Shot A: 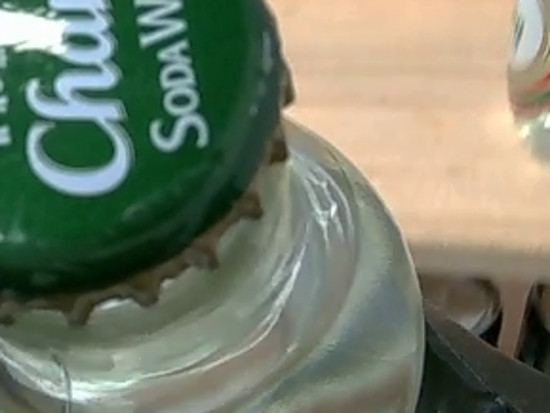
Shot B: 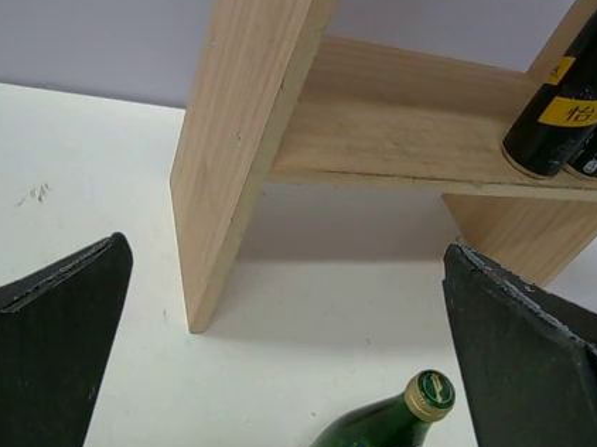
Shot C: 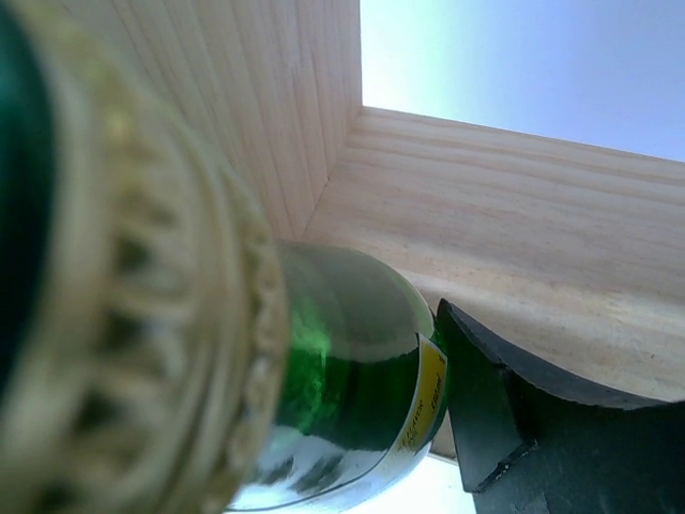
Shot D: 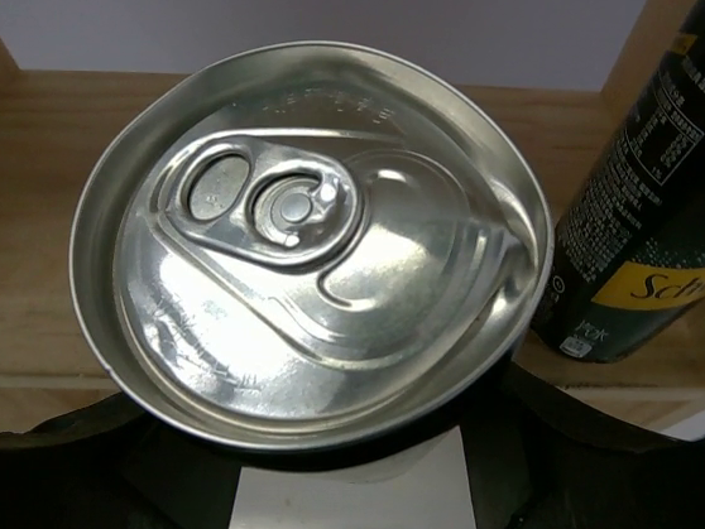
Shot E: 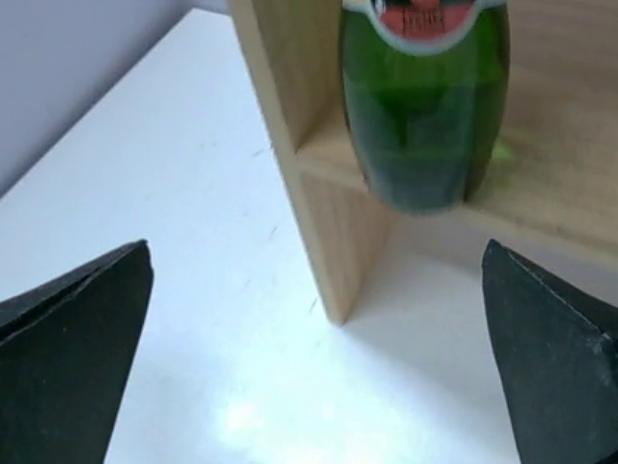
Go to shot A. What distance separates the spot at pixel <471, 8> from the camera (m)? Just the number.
0.369
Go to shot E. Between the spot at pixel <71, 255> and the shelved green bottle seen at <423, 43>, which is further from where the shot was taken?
spot at pixel <71, 255>
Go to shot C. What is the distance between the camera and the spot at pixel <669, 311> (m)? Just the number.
0.204
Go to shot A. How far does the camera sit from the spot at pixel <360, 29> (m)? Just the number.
0.369
